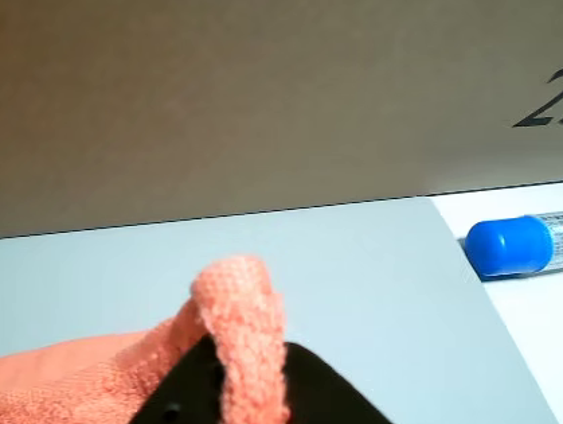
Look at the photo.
The cloth near [242, 346] is at a depth of 0.112 meters.
Point [254, 34] lies at a distance from the cloth near [242, 346] of about 0.084 meters.
A straight line from point [406, 318] to point [101, 77] would be 0.141 meters long.
